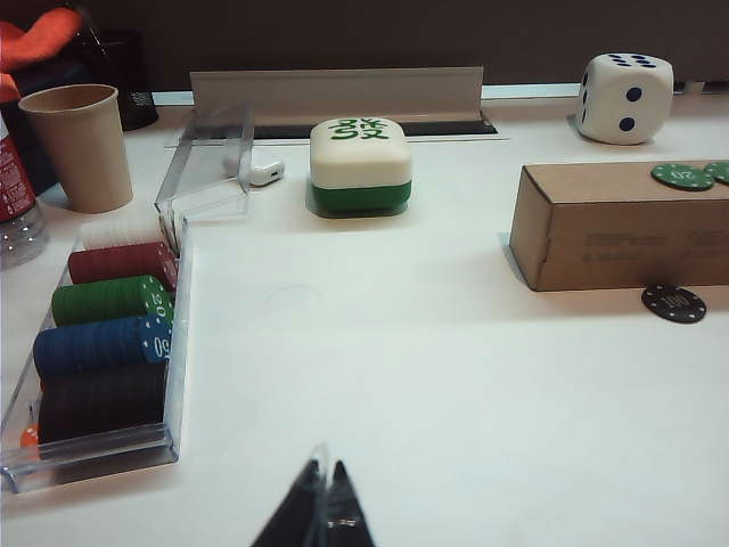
### how far away is the box from the camera in this shot
I need it in inches. Just the number.
13.1

### Set the gripper width for the white-and-green case: how wide is it? I need it in inches. Just the number.
3.3

### Quick one: depth of the paper cup? I need it in inches. Just the number.
16.4

